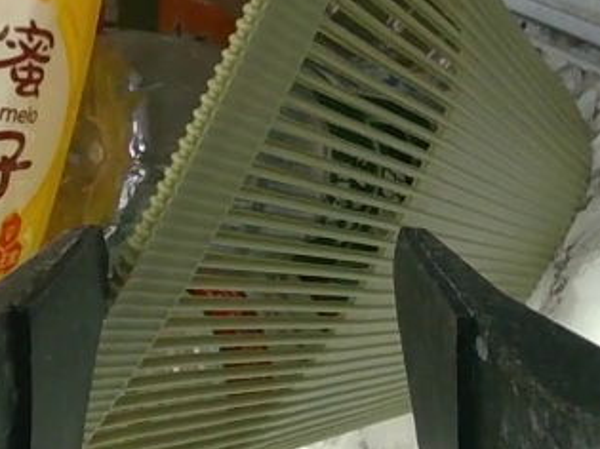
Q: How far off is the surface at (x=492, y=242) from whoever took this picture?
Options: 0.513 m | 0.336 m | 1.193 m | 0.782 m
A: 0.336 m
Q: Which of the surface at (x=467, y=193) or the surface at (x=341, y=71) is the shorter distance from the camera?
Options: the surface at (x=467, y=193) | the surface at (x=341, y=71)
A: the surface at (x=341, y=71)
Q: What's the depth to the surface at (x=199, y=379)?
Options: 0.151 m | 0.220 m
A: 0.220 m
